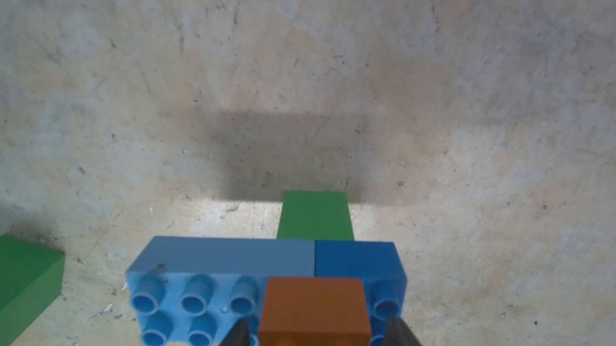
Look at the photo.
[request] Estimate the straight-line distance from the gripper tips to the blue brick at (198, 281). Report lengths in m.
[reply] 0.044 m
[request] tcp to the green brick at (25, 268) along the approach axis, how far
Report lengths in m.
[reply] 0.046 m
[request] Camera-to-orange brick at (314, 327) range? Report lengths in m.
[reply] 0.078 m
